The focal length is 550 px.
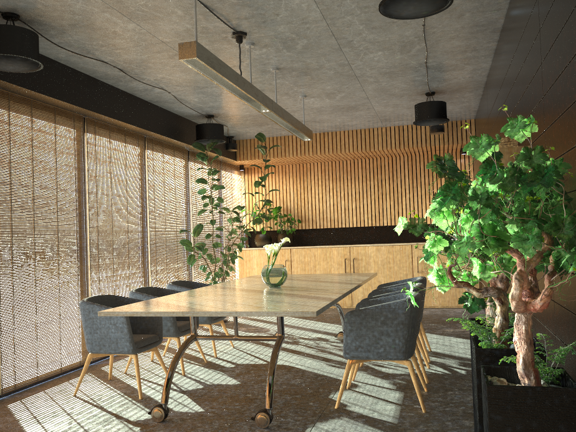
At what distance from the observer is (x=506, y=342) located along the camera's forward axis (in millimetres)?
2845

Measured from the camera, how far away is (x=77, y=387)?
5.40 meters

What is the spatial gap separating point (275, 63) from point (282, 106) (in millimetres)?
2116

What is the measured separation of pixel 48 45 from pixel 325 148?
6.10 m

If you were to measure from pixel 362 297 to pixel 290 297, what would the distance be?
6310mm

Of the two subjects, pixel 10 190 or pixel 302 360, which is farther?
pixel 302 360

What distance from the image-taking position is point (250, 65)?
18.9 feet

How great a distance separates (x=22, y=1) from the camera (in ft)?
15.0

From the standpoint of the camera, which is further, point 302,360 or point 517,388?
point 302,360

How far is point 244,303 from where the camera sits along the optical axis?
4.63 meters

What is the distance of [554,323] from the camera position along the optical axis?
11.7ft

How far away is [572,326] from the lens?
306 centimetres

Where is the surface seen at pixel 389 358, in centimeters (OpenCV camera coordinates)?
(85, 119, 461)

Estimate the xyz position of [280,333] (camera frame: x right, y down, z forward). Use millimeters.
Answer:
(-62, 1018, 4795)

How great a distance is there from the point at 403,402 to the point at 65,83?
4.87m

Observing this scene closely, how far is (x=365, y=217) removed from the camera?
11674 millimetres

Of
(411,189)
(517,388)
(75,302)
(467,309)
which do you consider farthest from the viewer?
(411,189)

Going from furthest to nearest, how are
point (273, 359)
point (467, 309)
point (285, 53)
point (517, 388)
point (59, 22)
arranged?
1. point (285, 53)
2. point (59, 22)
3. point (273, 359)
4. point (467, 309)
5. point (517, 388)

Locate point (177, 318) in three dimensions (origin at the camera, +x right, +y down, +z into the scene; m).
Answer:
(-1.34, 1.25, 6.71)

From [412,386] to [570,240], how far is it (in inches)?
144

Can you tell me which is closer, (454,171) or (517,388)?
(517,388)

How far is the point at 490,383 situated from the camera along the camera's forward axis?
7.46ft

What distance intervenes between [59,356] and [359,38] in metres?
4.78
